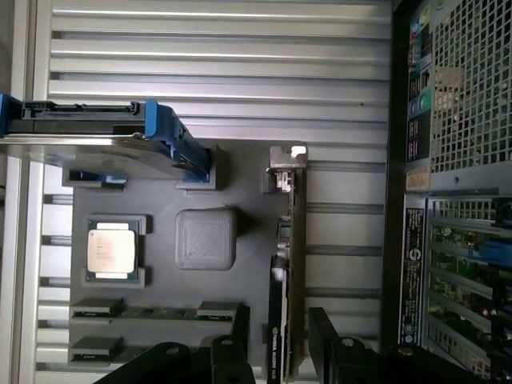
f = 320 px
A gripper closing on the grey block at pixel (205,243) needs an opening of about 3 cm.
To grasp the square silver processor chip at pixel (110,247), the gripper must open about 4 cm.
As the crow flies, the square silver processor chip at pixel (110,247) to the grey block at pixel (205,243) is 16 cm.
